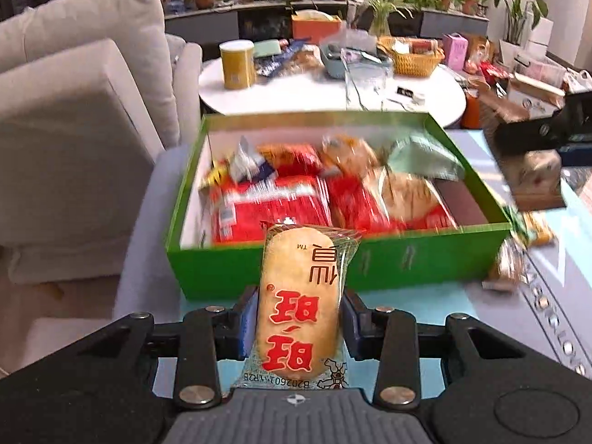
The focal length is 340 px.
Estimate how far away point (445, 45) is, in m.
2.147
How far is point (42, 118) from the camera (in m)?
0.313
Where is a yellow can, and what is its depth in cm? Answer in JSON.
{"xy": [239, 66], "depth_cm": 79.1}
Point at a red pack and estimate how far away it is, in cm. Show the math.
Location: (244, 211)
Opposite edges: (211, 217), (327, 200)
Size in pixels = sqrt((327 - 211)^2 + (217 - 200)^2) = 117 px
Actual size ≈ 10.2 cm
Depth = focal length * actual size / size in pixels = 340 * 10.2 / 117 = 29.6 cm
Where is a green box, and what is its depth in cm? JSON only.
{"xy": [216, 272], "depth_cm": 25.4}
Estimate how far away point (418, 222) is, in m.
0.283
